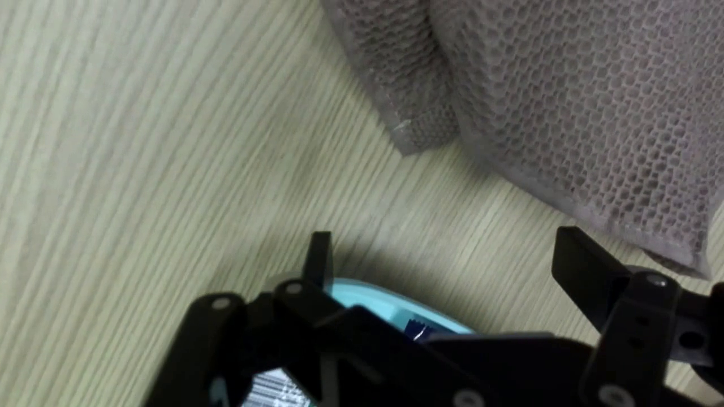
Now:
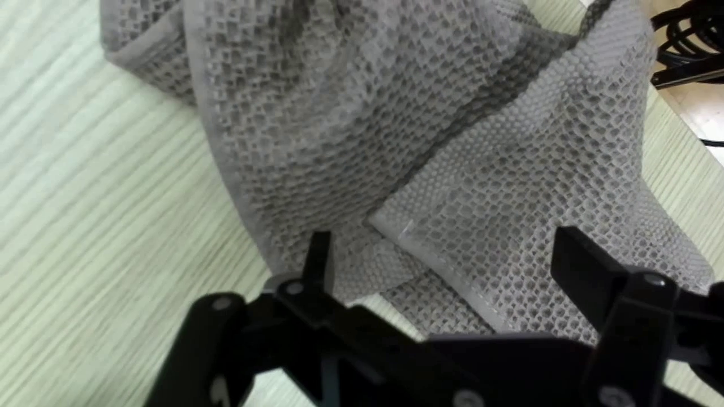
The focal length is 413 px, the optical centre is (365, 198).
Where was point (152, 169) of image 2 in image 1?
[272, 38]
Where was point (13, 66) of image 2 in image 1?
out of view
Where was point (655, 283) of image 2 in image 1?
on the gripper
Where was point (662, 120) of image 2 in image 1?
out of view
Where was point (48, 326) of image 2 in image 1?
[220, 187]
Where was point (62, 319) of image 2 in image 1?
[229, 180]
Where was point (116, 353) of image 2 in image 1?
[275, 204]
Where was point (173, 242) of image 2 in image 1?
[302, 103]
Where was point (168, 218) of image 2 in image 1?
[293, 82]
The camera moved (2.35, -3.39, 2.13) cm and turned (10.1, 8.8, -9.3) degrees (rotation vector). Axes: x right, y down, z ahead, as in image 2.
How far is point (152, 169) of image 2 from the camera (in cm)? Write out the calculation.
Same point in image 1: (272, 38)
Lens distortion: small
Without the rotation = (272, 38) rotated by (-10.1, -8.8, 9.3) degrees = (231, 95)
Parallax in x = 231 - 152 = 79 px
Pixels from centre = 231 - 365 = -134 px
Depth = (focal length × move right - pixels from centre × move ahead) / parallax = (413 × 2.35 - (-134) × 2.13) / 79 = (970.55 - (-285.42)) / 79 = 1255.97 / 79 = 15.9 cm
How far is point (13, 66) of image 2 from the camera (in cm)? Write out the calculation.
Same point in image 1: out of view, so can't triangulate
Estimated depth ≈ 14.3 cm
